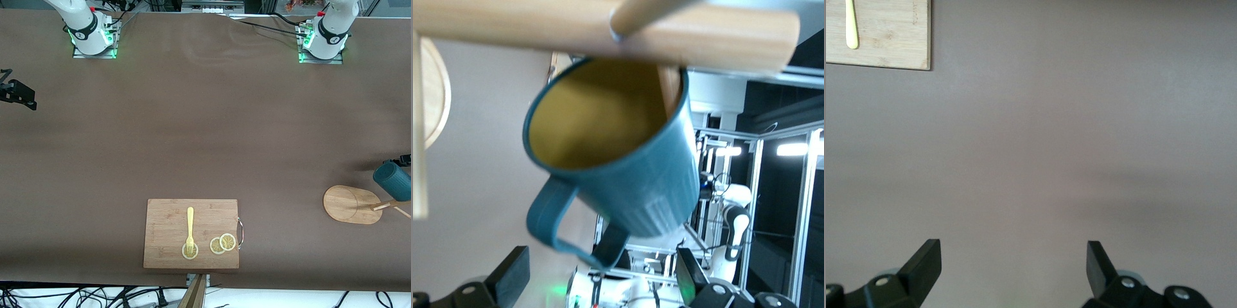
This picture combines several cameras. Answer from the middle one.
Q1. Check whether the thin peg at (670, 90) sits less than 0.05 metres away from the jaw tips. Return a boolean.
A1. false

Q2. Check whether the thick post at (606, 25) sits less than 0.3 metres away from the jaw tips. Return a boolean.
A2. true

